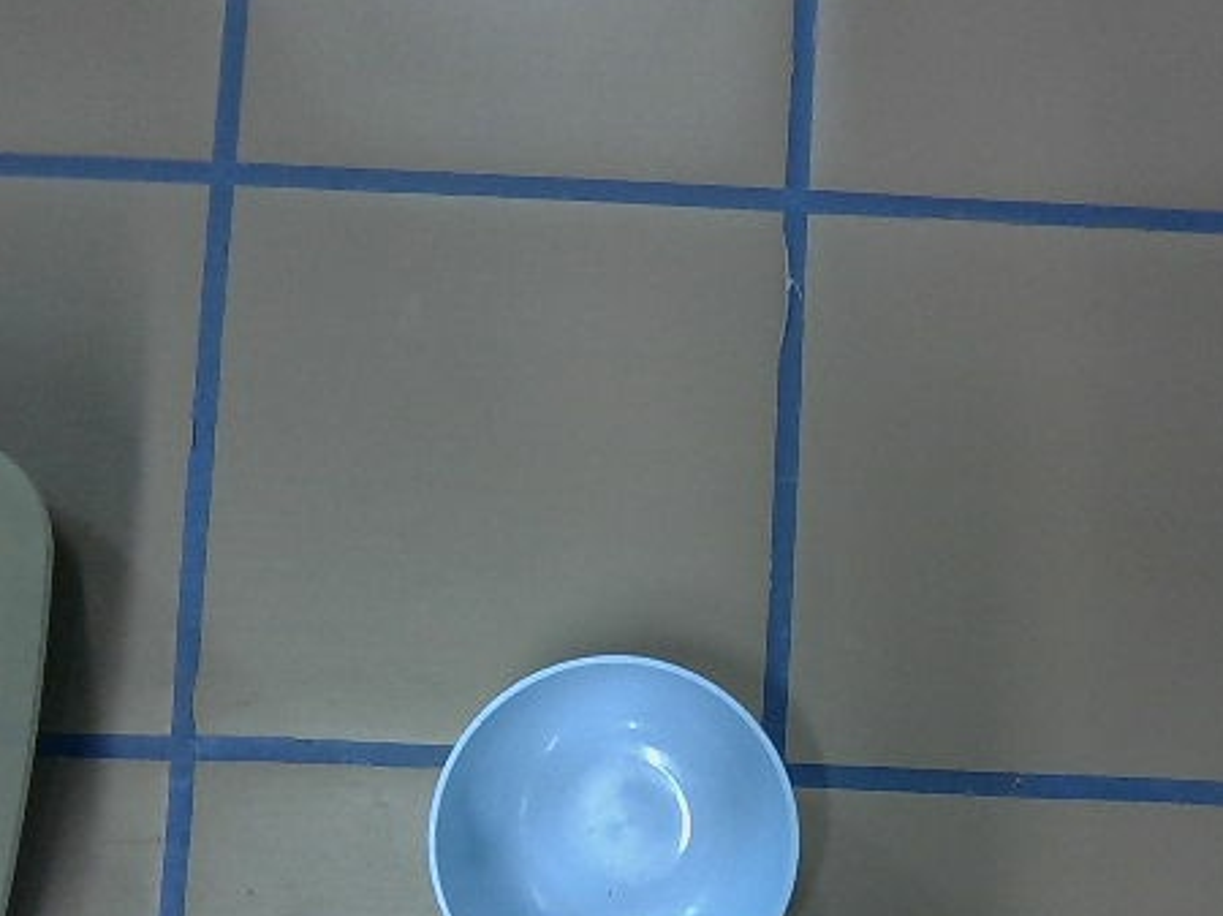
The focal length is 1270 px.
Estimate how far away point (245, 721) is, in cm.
51.1
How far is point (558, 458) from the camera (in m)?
0.512
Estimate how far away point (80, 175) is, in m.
0.507
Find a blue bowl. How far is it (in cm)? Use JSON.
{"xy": [615, 838], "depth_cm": 50.5}
